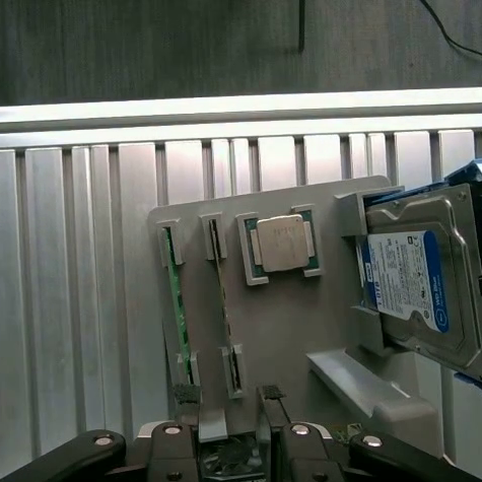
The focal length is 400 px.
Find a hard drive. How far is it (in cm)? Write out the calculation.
Pixel: (443, 274)
Endpoints: (440, 183), (449, 368)
Apparent span = √((449 - 440)² + (368 - 183)²) = 185 px
Real span ≈ 10.5 cm
Depth = focal length · real span / apparent span = 400 · 10.5 / 185 = 22.7 cm
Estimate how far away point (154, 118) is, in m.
0.340
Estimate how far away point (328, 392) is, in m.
0.336
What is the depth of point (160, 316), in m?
0.337
